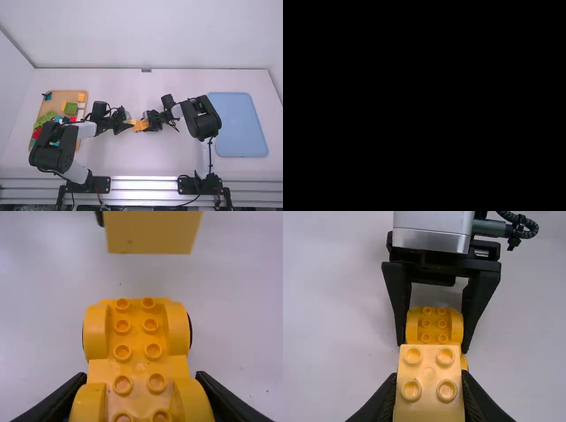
1. Compute the depth of point (x=8, y=289) in camera coordinates.
5.9 in from the camera.
2. What's the camera depth reading for point (x=150, y=262)?
It's about 6.8 in away.
3. What's the camera depth reading for the yellow block at (x=152, y=233)?
It's about 2.4 in away.
4. Point (x=51, y=368) or point (x=178, y=269): which one is farther away from the camera?
Point (x=178, y=269) lies farther out.
5. What depth would a depth sensor at the camera report for point (x=90, y=334)?
3.3 in or so.
6. Can you tell how far point (x=229, y=330) is from the camera?
I'd say 5.0 in.
7. In this picture, how far from the camera is point (x=168, y=373)?
Roughly 3.3 in from the viewpoint.
8. Give me the direct distance from point (x=150, y=262) to the yellow block at (x=152, y=233).
4.5 in
